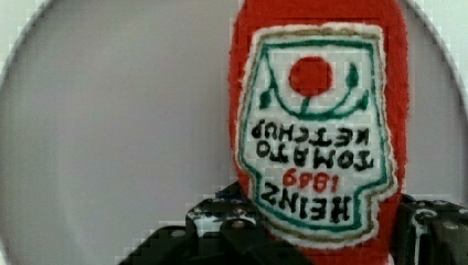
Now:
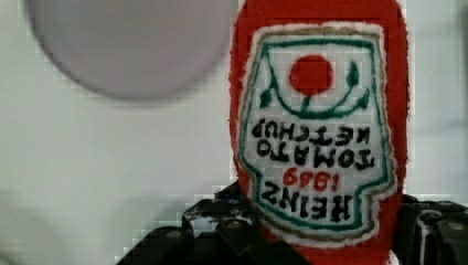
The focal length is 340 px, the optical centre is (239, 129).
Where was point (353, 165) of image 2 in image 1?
moved
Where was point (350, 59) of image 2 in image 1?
moved
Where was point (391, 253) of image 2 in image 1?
moved
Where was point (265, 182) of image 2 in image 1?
moved
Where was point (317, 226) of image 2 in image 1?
moved
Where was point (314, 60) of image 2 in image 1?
moved
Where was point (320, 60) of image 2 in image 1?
moved
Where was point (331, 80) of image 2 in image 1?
moved
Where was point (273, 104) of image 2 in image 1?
moved
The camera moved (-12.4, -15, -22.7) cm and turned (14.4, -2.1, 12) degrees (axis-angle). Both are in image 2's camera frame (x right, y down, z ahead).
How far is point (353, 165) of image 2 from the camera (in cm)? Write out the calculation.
Match in image 1: it moved, so can't triangulate
Depth by eye ≈ 13.1 cm
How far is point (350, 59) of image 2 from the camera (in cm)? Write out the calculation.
Match in image 1: it moved, so can't triangulate
Depth by eye ≈ 12.9 cm
